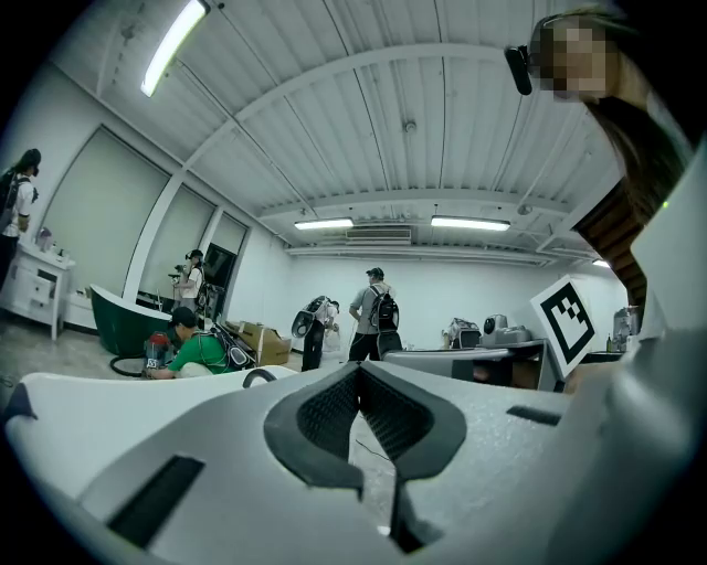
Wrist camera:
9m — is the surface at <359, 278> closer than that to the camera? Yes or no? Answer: Yes.
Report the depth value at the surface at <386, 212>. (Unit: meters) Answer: Approx. 2.84m.
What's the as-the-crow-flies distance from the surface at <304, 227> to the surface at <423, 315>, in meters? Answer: Approx. 2.99m.
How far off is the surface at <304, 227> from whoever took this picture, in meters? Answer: Approx. 3.08m.
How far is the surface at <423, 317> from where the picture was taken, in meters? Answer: Approx. 3.30m.
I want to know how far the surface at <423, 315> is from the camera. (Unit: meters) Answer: Approx. 3.31m.
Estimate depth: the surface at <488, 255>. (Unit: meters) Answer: Approx. 2.75m.
